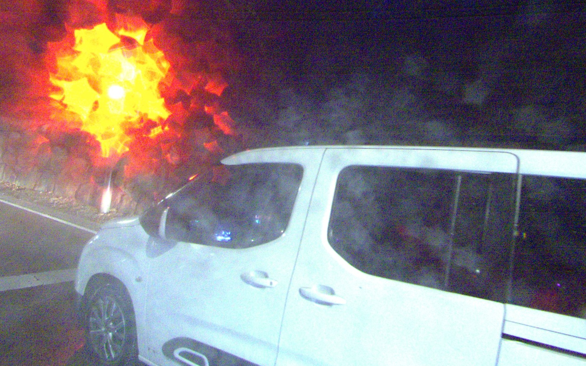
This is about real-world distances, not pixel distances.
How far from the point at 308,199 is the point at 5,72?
27875 millimetres

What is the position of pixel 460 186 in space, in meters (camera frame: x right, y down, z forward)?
(0.74, 0.02, 1.46)

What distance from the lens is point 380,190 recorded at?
1.63 meters

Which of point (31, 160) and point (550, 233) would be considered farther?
point (31, 160)

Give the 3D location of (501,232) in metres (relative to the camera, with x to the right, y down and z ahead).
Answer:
(0.82, 0.19, 1.30)

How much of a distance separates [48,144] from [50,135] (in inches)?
13.1

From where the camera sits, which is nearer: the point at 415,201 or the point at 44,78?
the point at 415,201

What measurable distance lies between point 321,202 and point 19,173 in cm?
1468

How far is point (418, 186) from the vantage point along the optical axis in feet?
5.09

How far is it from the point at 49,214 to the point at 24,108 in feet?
57.4

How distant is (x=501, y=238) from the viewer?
1.29 meters

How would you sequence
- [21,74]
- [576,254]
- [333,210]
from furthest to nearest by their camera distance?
[21,74] > [333,210] > [576,254]

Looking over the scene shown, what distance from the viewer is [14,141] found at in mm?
13025

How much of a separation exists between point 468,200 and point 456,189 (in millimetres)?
70

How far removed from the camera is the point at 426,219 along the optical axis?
4.78 feet

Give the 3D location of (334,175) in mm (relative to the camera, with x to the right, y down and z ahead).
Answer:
(215, -35, 1734)

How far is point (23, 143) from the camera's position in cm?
1285

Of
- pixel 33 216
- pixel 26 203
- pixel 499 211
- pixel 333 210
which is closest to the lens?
pixel 499 211

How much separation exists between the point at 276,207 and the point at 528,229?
1305mm

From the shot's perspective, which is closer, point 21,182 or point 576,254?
point 576,254

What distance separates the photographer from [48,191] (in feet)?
35.5

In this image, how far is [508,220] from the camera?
1.33 metres

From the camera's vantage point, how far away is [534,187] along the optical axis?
1.31 metres
